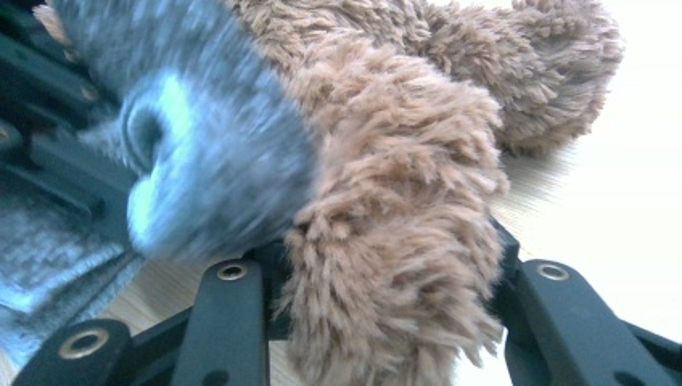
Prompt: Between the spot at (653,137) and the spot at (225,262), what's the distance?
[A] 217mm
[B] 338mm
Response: A

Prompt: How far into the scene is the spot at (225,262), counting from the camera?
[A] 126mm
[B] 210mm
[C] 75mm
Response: C

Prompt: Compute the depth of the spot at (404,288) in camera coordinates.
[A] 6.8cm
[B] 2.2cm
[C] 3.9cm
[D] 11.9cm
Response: A

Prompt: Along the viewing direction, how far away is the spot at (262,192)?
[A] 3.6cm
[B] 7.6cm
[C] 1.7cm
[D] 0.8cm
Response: B

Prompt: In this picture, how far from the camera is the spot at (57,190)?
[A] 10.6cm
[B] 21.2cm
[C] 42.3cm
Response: A

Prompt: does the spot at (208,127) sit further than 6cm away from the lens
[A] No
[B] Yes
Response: B

